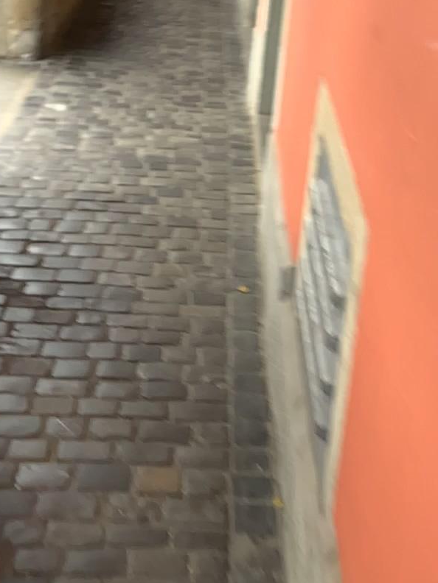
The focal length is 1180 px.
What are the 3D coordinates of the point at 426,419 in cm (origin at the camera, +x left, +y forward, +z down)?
(-20, 117, 12)

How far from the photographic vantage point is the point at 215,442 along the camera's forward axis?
2.54m

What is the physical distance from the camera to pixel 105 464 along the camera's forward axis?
2439 mm

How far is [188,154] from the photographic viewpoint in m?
4.27

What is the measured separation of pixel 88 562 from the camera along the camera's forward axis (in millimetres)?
2151

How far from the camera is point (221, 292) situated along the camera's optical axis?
323 cm

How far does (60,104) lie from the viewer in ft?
15.6

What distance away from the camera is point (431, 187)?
121 centimetres

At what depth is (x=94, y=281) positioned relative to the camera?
10.7 feet

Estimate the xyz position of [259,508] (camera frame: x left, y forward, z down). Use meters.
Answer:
(-0.08, 2.33, 0.41)

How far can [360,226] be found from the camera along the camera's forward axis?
1730mm
